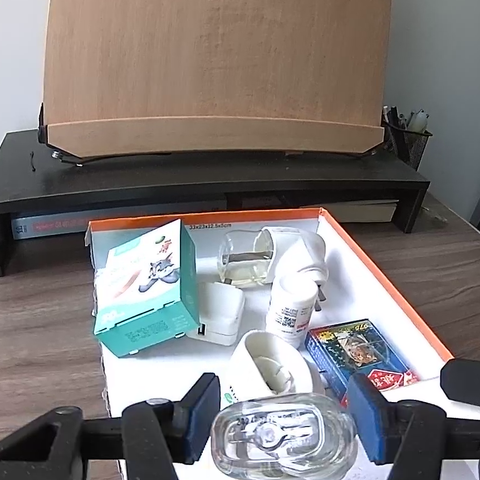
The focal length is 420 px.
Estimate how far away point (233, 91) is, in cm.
39.1
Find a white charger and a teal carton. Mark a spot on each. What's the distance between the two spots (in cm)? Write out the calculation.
White charger: at (220, 303), depth ≈ 30.5 cm
Teal carton: at (146, 288), depth ≈ 27.3 cm
Offset in the image plane ≈ 4.8 cm
Depth offset = 30.5 - 27.3 = 3.2 cm
Straight-line distance = √(offset in the image plane² + depth offset²) = √(4.8² + 3.2²) = 5.8 cm
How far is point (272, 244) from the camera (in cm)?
34.3
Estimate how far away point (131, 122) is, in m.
0.349
